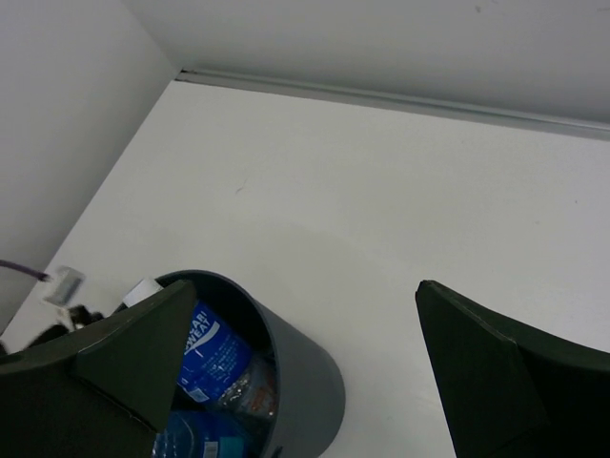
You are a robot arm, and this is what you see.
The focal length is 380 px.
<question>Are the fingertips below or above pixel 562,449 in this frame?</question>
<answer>above</answer>
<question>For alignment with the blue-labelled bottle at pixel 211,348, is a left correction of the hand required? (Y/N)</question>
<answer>Y</answer>
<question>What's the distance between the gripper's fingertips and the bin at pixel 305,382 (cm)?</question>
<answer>18.9 centimetres</answer>
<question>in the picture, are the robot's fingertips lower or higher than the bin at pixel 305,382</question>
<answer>higher</answer>
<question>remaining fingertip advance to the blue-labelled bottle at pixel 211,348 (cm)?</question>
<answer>5.2 centimetres</answer>
